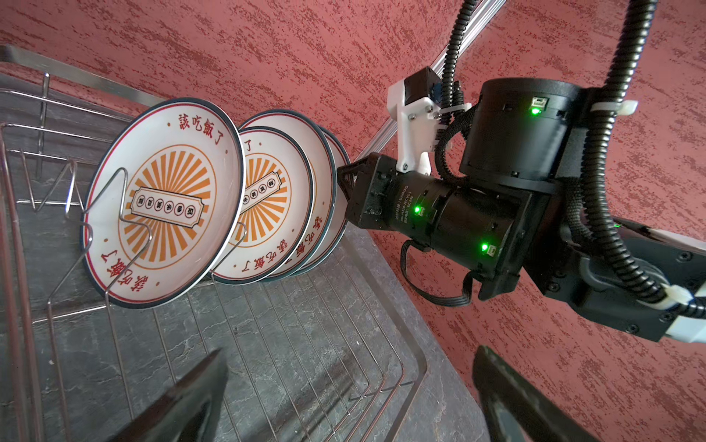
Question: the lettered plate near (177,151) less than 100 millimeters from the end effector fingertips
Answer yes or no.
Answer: no

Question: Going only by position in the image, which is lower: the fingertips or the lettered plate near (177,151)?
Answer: the fingertips

